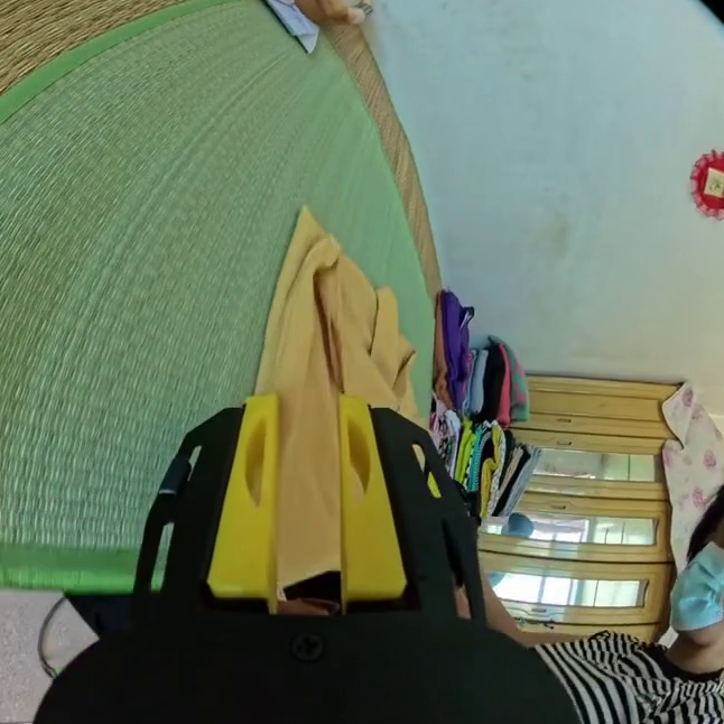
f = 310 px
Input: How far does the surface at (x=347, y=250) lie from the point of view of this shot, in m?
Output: Around 0.492 metres.
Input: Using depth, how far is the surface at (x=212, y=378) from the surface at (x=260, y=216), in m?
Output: The distance is about 0.176 metres.
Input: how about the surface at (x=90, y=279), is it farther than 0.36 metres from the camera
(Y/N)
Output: N
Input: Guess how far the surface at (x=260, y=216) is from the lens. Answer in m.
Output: Around 0.302 metres.
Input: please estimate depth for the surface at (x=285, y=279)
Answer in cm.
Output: Roughly 33.3 centimetres.
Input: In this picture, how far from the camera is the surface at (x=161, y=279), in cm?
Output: 19.9 centimetres or so.
